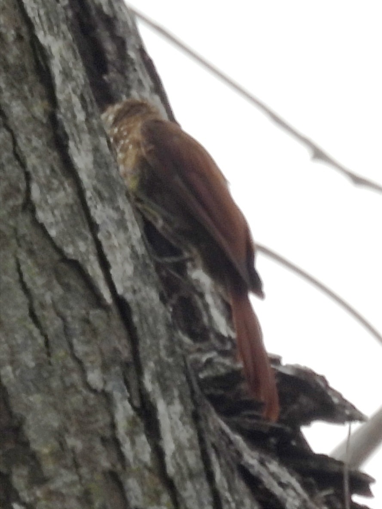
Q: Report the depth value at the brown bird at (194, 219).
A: Estimated at 755 mm.
